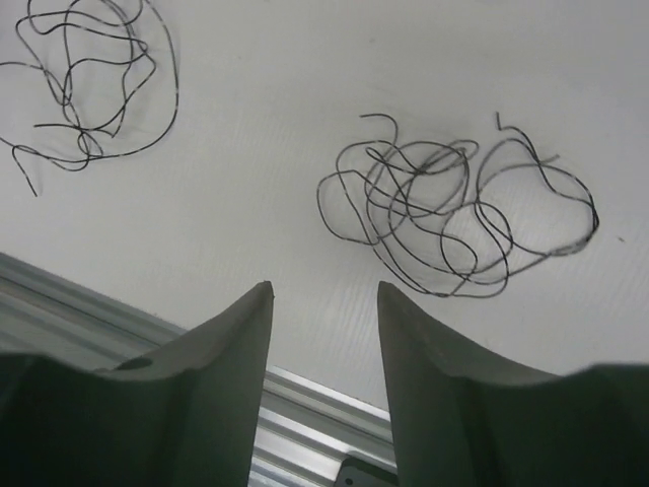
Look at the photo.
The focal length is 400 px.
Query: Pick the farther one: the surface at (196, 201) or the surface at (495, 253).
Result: the surface at (196, 201)
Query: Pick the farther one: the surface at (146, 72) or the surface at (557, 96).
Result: the surface at (146, 72)
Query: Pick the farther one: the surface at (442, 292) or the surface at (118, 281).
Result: the surface at (118, 281)
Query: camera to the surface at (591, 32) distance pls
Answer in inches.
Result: 9.6 inches
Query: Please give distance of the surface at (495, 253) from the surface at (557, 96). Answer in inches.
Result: 4.3 inches
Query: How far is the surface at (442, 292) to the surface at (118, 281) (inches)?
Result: 10.9 inches
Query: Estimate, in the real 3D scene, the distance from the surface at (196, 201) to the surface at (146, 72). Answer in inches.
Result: 4.3 inches
